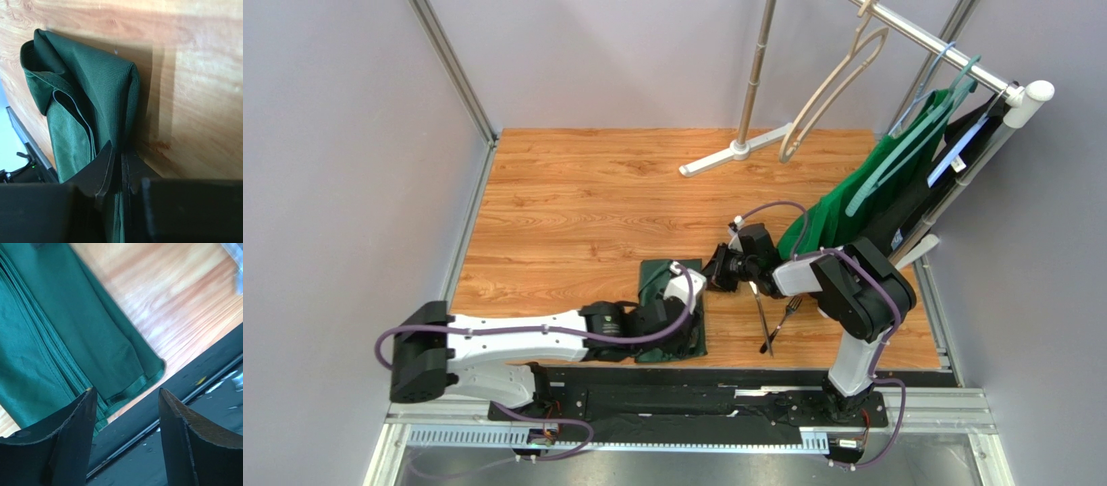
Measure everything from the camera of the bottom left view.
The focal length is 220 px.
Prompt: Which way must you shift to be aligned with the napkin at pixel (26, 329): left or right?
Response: left

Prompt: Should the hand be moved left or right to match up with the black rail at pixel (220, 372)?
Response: right

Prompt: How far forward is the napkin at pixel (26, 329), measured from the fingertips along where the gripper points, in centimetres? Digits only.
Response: 9.1

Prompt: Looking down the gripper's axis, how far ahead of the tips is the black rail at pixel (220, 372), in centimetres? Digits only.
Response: 7.9

